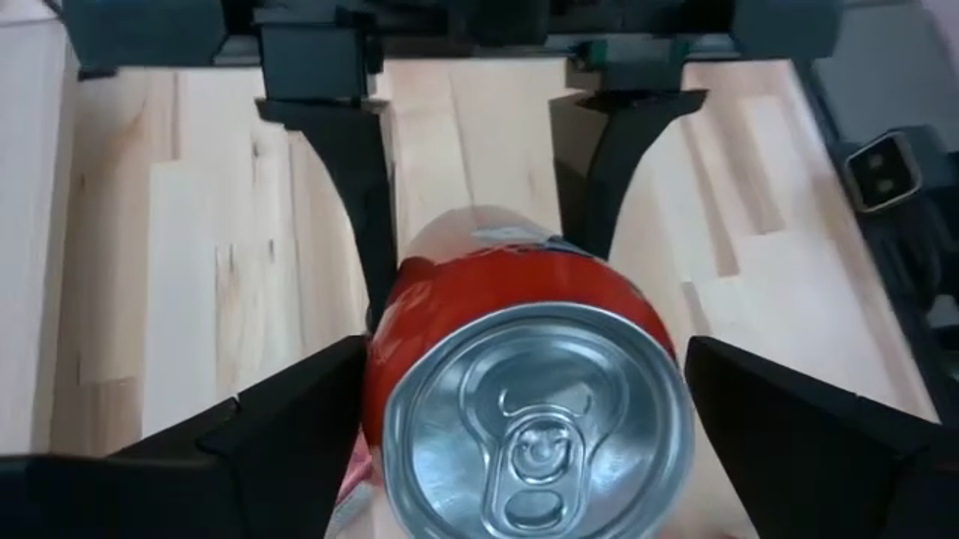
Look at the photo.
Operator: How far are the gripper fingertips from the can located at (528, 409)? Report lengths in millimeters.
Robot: 27 millimeters
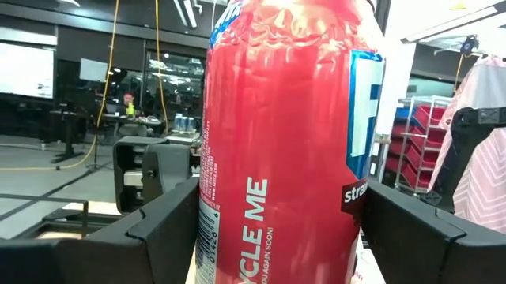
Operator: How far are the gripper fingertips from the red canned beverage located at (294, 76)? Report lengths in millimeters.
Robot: 54 millimeters
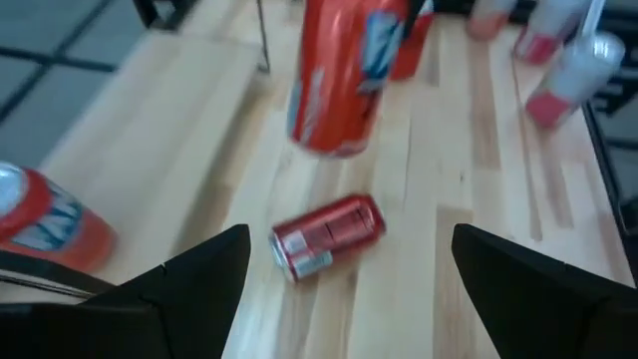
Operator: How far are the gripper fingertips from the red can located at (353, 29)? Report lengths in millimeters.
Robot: 140 millimeters
